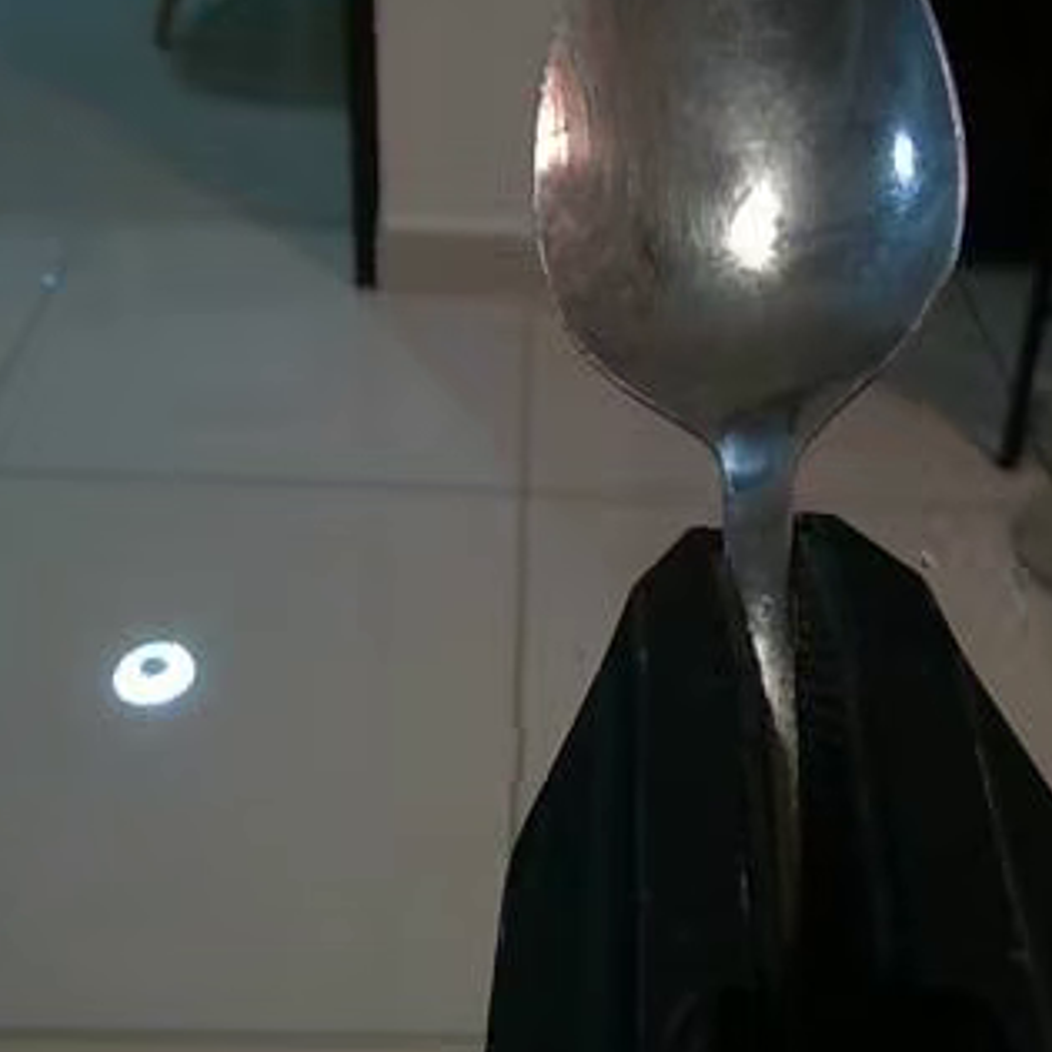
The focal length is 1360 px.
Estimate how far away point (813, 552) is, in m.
0.09
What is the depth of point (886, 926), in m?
0.07
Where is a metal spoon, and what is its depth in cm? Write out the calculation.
Location: (756, 105)
Edge pixels: (536, 231), (917, 330)
Span in pixels = √((917 − 536)² + (330 − 231)²) = 394 px
Physical span ≈ 3.7 cm
Depth = focal length × physical span ÷ span in pixels = 1360 × 3.7 ÷ 394 = 12.8 cm
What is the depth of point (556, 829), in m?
0.07
